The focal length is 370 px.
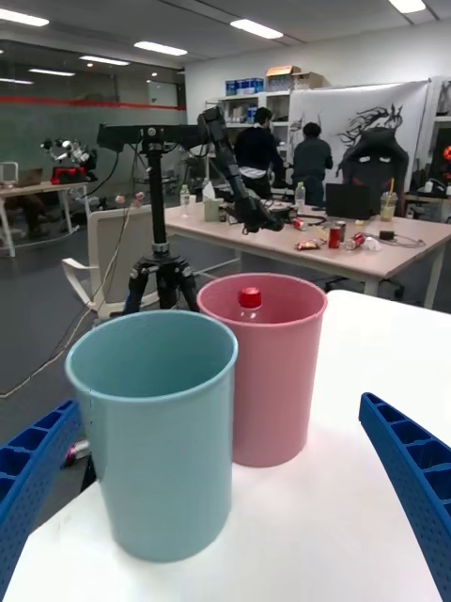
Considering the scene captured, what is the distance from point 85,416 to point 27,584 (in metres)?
0.211

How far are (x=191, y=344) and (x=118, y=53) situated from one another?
26.082ft

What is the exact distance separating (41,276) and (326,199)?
2.916 metres

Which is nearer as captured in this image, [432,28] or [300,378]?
[300,378]

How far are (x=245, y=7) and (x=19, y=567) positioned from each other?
6351 mm

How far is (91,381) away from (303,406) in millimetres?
263

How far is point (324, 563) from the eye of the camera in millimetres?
383

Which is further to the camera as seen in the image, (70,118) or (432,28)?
(70,118)

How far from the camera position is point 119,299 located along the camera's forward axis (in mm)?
2043

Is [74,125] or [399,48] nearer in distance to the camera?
[399,48]

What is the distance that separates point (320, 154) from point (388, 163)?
4.109 feet

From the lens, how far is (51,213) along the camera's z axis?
517.1 centimetres

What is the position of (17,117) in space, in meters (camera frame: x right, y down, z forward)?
(-3.413, -3.070, 6.039)

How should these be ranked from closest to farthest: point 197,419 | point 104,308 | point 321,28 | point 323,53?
point 197,419 → point 104,308 → point 321,28 → point 323,53

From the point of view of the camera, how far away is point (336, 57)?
20.222 ft

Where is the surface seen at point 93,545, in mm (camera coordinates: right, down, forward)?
(-145, 270, 408)

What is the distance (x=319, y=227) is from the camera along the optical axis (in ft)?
7.034

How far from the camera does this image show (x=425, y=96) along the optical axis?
4.938 metres

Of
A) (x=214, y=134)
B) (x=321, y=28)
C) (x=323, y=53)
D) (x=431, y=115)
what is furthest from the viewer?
(x=323, y=53)

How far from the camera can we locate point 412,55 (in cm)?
556.3

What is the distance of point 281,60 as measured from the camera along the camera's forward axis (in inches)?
263.11

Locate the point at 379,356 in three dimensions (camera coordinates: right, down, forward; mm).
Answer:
(315, 108, 744)

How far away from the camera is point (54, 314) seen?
2.922 meters
